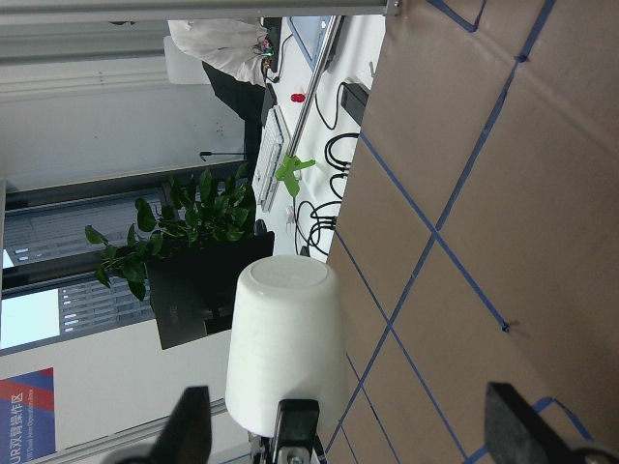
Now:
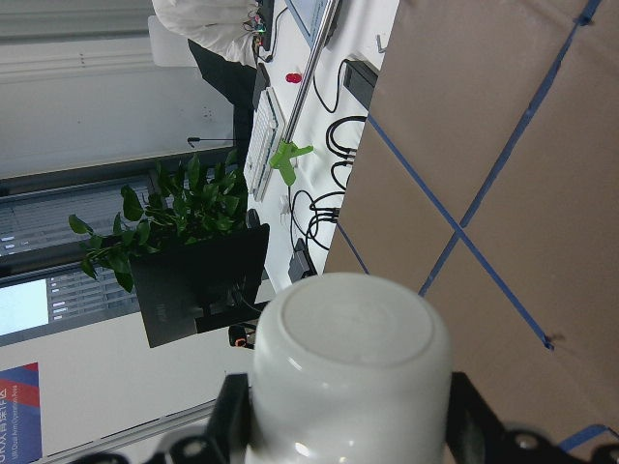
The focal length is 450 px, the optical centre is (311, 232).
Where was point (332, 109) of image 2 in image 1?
[332, 126]
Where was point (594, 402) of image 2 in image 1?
[543, 377]
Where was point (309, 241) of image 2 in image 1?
[311, 247]
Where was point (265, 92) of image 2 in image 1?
[272, 110]
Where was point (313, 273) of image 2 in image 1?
hidden
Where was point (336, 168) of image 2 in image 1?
[334, 180]
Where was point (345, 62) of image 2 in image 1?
[343, 84]
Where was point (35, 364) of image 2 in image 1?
[50, 370]
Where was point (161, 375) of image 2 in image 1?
[170, 381]
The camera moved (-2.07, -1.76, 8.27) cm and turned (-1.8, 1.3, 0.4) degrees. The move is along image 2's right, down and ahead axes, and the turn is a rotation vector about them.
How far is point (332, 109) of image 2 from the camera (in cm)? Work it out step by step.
Match in image 1: (332, 126)
Lens distortion: small
Without the rotation = (332, 126) rotated by (1.8, -1.3, -0.4) degrees = (321, 111)
Shift in x = 321 - 332 = -11 px
Pixels from centre = 321 - 311 = 10 px
Depth = (focal length × move right - pixels from centre × move ahead) / shift = (450 × (-2.07) - 10 × 8.27) / (-11) = (-931.5 - 82.7) / (-11) = -1014.2 / (-11) = 92.2 cm
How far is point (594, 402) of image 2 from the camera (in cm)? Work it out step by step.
Match in image 1: (543, 377)
Lens distortion: small
Without the rotation = (543, 377) rotated by (1.8, -1.3, -0.4) degrees = (529, 358)
Shift in x = 529 - 594 = -65 px
Pixels from centre = 529 - 311 = 218 px
Depth = (focal length × move right - pixels from centre × move ahead) / shift = (450 × (-2.07) - 218 × 8.27) / (-65) = (-931.5 - 1802.86) / (-65) = -2734.36 / (-65) = 42.1 cm
